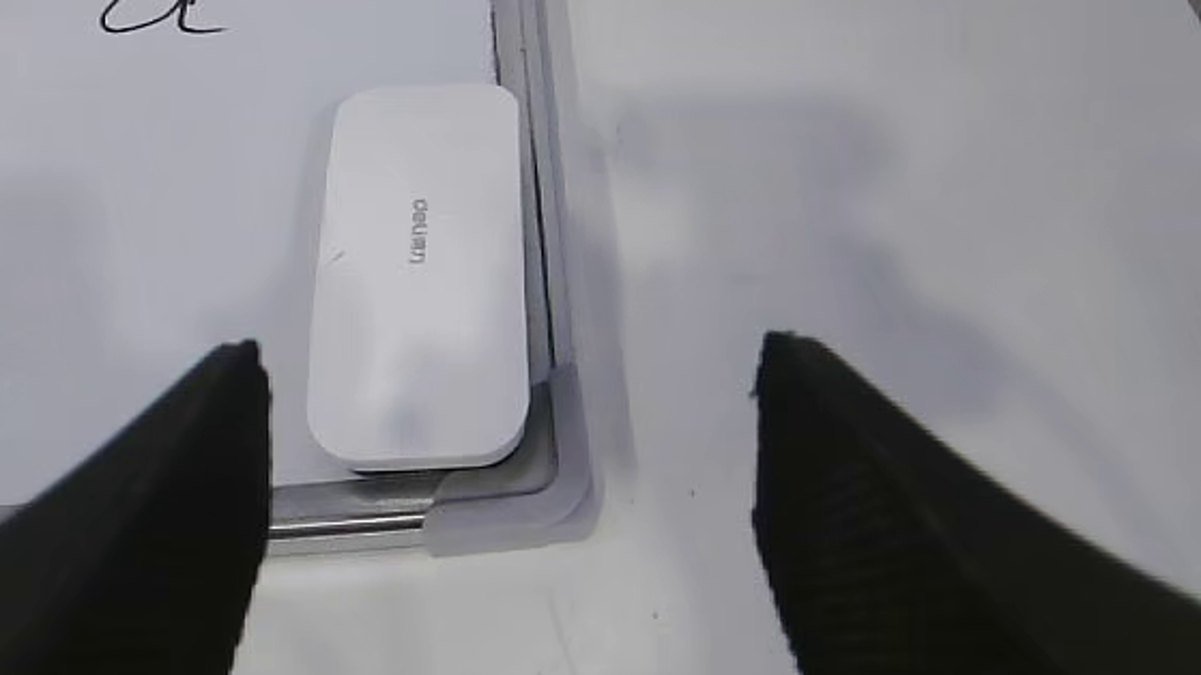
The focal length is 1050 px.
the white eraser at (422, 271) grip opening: 6 centimeters
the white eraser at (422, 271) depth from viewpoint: 31 centimeters
